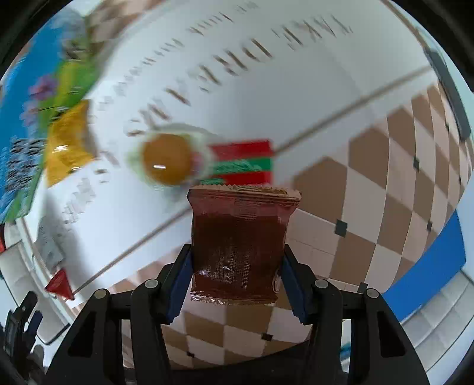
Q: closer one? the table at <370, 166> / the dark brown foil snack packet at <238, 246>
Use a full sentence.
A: When the table at <370, 166> and the dark brown foil snack packet at <238, 246> are compared by distance to the camera, the closer is the dark brown foil snack packet.
